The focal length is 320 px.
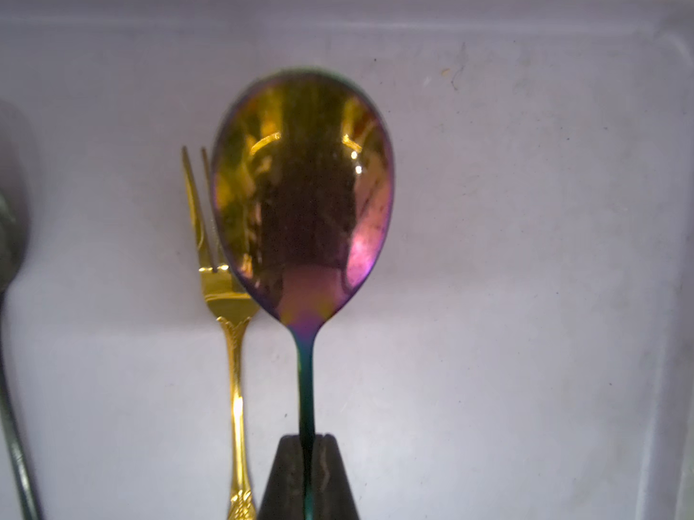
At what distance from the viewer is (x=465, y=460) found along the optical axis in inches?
6.26

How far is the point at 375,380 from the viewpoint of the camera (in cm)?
14.7

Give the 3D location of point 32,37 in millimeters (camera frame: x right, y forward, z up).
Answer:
(-118, 110, 78)

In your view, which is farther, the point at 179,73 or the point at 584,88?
the point at 584,88

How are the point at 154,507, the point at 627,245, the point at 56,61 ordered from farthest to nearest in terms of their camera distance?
the point at 627,245
the point at 154,507
the point at 56,61

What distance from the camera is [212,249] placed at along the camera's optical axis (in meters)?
0.127

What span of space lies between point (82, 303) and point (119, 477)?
0.248ft

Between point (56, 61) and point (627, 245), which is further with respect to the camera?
point (627, 245)

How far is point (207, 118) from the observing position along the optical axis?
0.124m

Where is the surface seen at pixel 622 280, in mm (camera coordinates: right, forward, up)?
(125, 163, -9)

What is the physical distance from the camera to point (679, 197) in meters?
0.163

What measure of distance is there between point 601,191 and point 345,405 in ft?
0.475

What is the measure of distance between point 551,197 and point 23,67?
0.721 feet

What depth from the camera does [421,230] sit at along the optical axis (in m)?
0.144

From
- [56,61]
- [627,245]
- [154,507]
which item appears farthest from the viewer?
[627,245]

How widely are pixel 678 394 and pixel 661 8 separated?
16.5cm

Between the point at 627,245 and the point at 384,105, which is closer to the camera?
the point at 384,105

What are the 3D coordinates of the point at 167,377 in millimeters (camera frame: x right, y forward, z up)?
(-78, 130, -48)

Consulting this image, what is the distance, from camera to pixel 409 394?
151 mm

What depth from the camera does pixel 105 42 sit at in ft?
0.376

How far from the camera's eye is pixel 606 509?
0.175 metres

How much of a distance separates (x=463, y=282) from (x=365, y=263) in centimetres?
8.1

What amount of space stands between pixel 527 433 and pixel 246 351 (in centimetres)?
13.9
